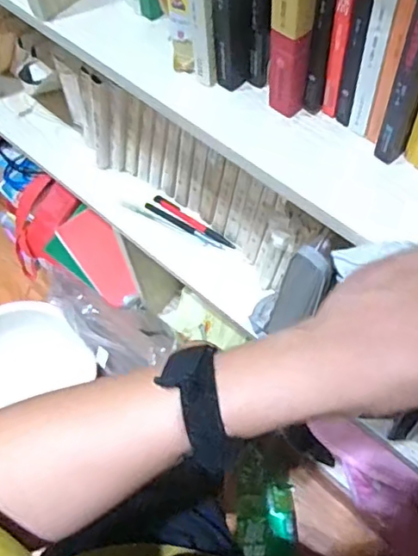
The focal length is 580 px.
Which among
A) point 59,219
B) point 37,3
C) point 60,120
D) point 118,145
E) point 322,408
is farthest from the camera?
point 59,219

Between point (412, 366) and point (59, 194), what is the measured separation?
842 millimetres

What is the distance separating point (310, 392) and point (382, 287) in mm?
79

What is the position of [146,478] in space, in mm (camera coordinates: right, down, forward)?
(-34, 108, 322)

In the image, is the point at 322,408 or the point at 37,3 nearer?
the point at 322,408

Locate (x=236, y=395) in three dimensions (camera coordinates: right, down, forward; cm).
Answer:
(1.5, 6.4, 32.2)

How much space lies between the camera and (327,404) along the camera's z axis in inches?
12.89

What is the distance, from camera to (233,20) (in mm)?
414

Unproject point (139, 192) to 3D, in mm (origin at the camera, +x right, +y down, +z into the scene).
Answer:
(-105, -130, 869)

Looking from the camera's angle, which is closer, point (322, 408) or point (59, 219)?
point (322, 408)

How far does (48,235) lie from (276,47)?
2.475 ft

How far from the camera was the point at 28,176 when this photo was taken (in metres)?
1.111

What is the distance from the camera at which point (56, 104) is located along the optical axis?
35.39 inches

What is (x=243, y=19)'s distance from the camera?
1.360 ft

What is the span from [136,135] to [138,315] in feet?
1.224

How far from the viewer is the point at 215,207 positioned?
0.765m

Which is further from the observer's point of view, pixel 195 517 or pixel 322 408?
pixel 195 517

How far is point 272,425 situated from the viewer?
12.76 inches

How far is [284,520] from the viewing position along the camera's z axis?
0.993m

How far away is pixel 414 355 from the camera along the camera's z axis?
12.96 inches

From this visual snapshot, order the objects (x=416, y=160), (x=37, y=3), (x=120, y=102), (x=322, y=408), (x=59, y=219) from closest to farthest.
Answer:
(x=322, y=408) < (x=416, y=160) < (x=37, y=3) < (x=120, y=102) < (x=59, y=219)

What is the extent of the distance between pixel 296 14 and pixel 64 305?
0.800 meters

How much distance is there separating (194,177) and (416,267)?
1.441 feet
